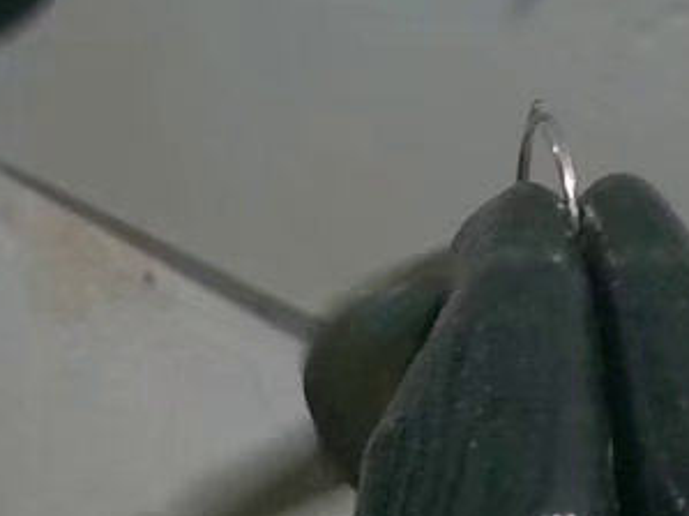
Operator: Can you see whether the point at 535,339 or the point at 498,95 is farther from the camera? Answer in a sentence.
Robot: The point at 498,95 is deeper.
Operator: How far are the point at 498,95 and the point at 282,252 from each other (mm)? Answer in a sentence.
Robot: I get 94 mm.
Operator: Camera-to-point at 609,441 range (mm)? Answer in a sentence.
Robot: I'd estimate 62 mm.
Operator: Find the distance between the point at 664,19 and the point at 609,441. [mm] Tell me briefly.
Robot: Close to 171 mm.
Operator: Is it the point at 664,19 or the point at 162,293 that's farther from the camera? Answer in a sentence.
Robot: The point at 162,293 is farther.
